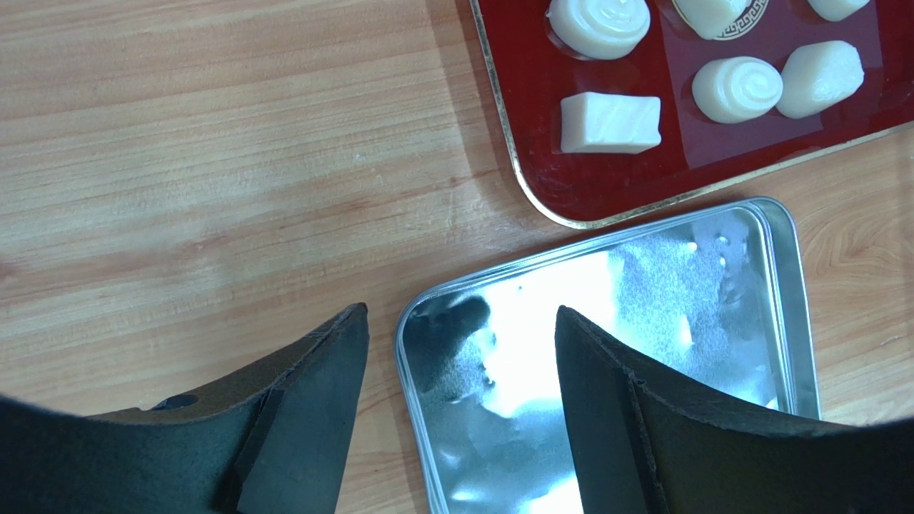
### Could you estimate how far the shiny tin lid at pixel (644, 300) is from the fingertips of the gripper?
9.5 cm, roughly.

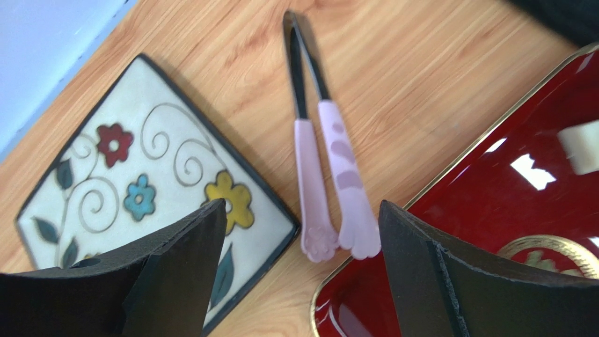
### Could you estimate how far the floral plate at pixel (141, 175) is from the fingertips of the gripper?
17.4 cm, roughly.

